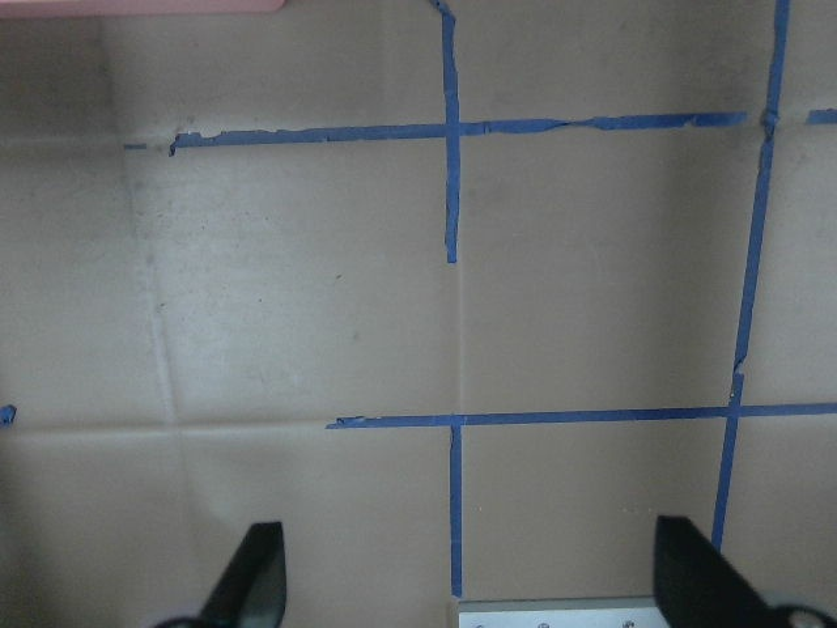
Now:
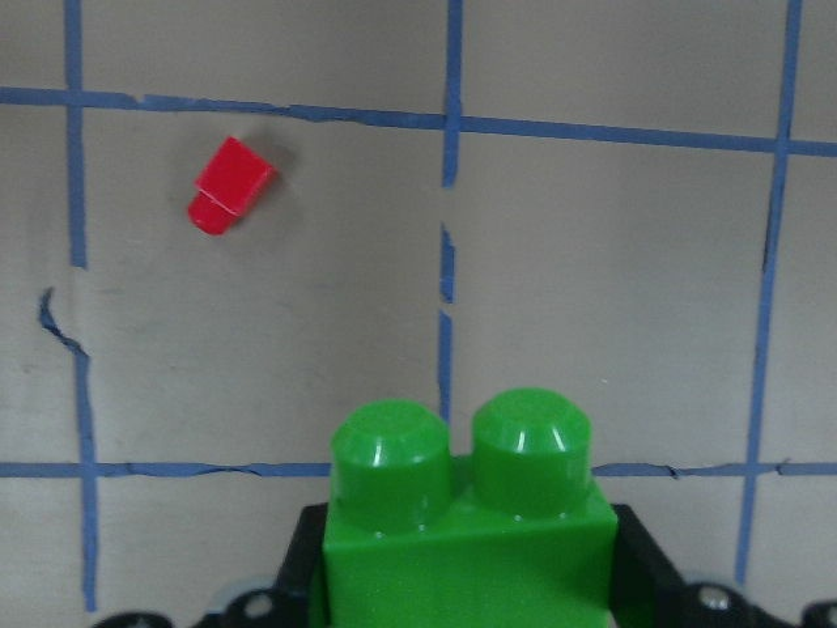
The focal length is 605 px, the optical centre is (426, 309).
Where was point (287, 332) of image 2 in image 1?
out of view
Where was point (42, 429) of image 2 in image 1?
[414, 95]
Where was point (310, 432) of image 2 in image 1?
[649, 86]
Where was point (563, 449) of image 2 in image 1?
out of view
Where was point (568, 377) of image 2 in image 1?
out of view
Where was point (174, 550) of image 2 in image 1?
[525, 206]
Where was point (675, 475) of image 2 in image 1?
out of view
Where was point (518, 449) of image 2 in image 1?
out of view
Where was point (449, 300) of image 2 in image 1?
out of view
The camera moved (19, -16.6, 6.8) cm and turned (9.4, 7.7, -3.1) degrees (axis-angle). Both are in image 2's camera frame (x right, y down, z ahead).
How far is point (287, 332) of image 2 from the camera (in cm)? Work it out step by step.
Same point in image 1: out of view, so can't triangulate
Estimated depth ≈ 40.9 cm
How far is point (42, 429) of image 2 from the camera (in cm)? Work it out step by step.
Same point in image 1: (414, 95)
Lens distortion: small
Corrected for the turn = (414, 95) rotated by (-9.4, -7.7, 3.1) degrees = (343, 197)
Disparity in x = 343 − 42 = 301 px
Pixels from centre = 343 − 426 = -83 px
Depth = (focal length × move right − pixels from centre × move ahead) ÷ disparity = (605 × 19 − (-83) × 6.8) ÷ 301 = (11495 − (-564.4)) ÷ 301 = 12059.4 ÷ 301 = 40.1 cm
